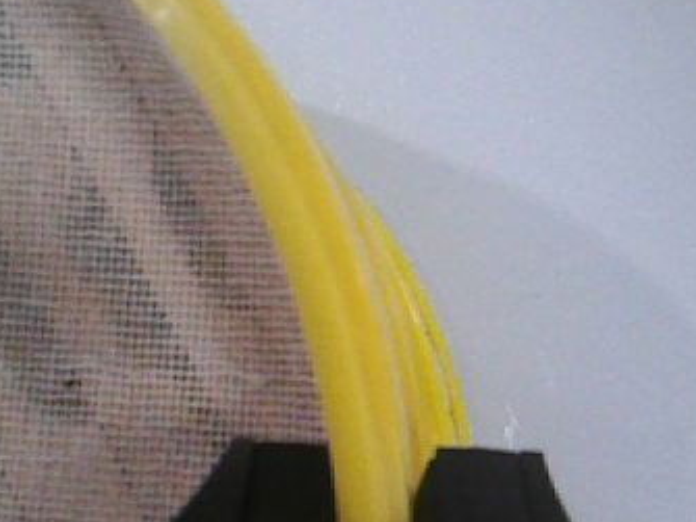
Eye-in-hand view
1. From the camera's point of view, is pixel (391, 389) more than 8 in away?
No.
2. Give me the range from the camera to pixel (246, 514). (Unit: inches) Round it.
About 4 in.
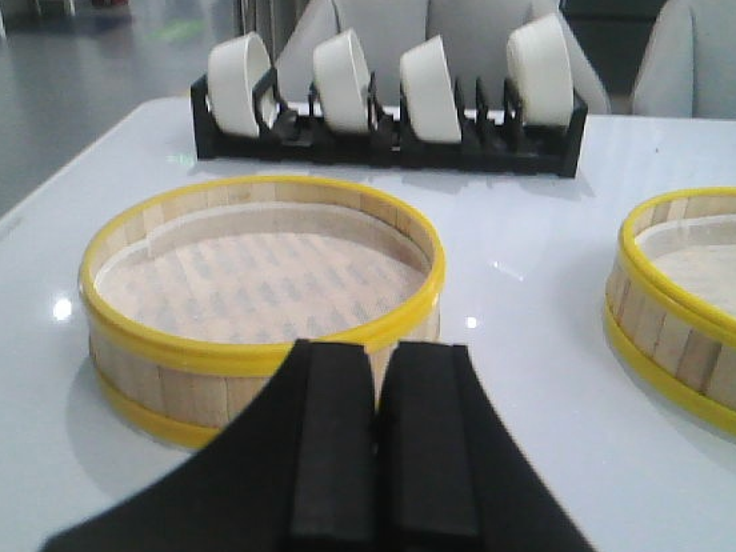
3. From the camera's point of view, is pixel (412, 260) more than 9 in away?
Yes.
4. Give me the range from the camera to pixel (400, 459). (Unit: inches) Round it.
About 3 in.
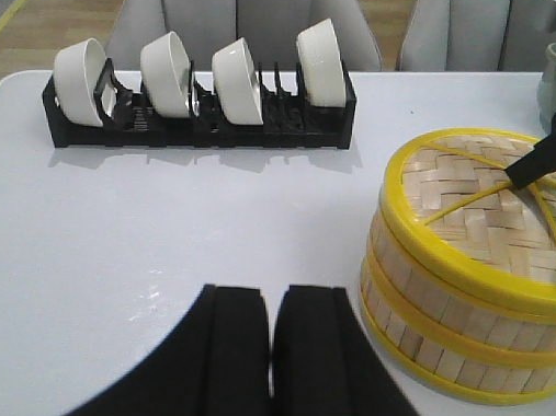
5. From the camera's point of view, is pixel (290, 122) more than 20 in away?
Yes.
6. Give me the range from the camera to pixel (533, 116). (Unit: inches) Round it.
About 33 in.
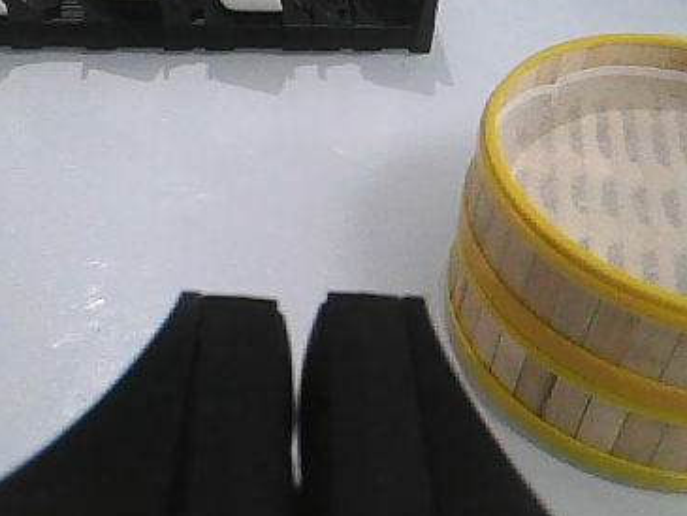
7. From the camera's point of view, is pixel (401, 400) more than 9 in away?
No.
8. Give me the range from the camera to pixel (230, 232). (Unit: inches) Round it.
About 23 in.
